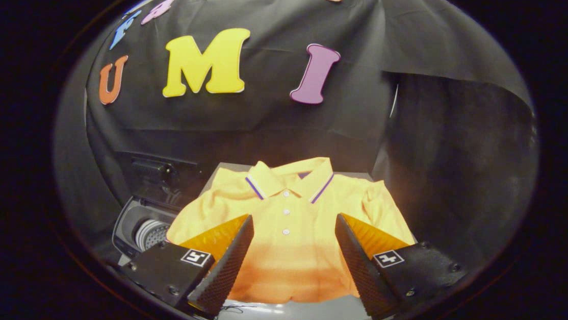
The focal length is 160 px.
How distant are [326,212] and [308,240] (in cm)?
6.2

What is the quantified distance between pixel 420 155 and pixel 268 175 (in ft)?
1.688

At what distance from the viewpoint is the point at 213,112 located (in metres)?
0.581

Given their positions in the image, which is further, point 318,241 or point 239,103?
point 239,103

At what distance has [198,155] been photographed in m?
0.686

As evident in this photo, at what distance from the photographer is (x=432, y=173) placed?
364 millimetres

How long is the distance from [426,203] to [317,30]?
32.59 inches

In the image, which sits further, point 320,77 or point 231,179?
point 320,77

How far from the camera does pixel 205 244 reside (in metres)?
0.088

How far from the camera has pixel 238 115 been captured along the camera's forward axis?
603 mm

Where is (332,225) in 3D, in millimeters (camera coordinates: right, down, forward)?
(61, 99, 192)

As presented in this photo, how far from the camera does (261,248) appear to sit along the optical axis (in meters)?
0.156

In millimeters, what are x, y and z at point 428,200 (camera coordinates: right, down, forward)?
(478, 169, 371)

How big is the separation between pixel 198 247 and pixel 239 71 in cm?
61.2

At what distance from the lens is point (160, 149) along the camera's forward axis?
2.140 ft

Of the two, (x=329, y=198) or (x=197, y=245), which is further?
(x=329, y=198)

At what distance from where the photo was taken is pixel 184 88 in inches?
19.62
